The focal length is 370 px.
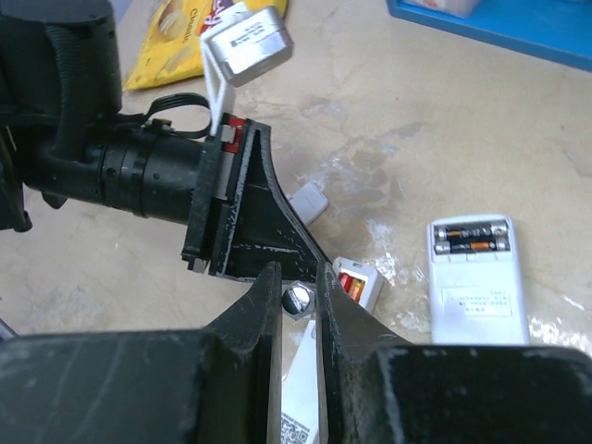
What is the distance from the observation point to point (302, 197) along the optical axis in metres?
0.32

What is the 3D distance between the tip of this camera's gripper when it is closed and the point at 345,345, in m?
0.08

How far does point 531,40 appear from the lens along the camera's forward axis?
0.27m

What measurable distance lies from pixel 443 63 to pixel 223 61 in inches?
8.32

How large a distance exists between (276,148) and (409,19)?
17.6 centimetres

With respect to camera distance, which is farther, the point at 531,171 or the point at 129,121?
the point at 531,171

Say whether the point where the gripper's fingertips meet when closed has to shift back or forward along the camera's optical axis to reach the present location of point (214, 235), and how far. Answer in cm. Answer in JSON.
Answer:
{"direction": "forward", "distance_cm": 7.2}

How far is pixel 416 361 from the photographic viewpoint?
0.108 ft

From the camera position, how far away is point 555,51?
0.868 feet

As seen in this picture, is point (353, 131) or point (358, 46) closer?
point (353, 131)

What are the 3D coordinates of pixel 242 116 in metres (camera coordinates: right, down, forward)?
(-0.066, -0.122, 0.397)

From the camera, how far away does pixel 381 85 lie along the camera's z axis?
0.33 m

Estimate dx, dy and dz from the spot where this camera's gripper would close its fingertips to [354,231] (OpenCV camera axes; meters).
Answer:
(0.043, -0.015, 0.143)

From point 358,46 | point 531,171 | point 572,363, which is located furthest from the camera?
point 358,46

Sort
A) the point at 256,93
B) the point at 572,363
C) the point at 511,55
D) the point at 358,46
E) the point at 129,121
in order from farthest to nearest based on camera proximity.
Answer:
1. the point at 256,93
2. the point at 358,46
3. the point at 511,55
4. the point at 129,121
5. the point at 572,363

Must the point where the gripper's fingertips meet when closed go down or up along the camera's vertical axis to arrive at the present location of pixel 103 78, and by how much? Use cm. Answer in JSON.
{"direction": "up", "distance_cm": 9.4}

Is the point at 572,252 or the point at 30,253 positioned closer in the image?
the point at 572,252

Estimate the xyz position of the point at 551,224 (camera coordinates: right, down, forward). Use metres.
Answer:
(0.162, -0.002, 0.234)

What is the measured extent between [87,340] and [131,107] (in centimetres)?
54.5

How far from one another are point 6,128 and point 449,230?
272 millimetres

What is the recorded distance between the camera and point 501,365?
3.3 cm

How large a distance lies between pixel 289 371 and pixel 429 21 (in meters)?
0.33

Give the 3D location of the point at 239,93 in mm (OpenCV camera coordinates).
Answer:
(-73, -152, 413)

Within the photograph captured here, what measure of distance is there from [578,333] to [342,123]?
0.24 meters

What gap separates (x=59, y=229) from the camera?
0.47 meters

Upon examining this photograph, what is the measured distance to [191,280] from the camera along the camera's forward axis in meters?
0.35

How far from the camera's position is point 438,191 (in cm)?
27.4
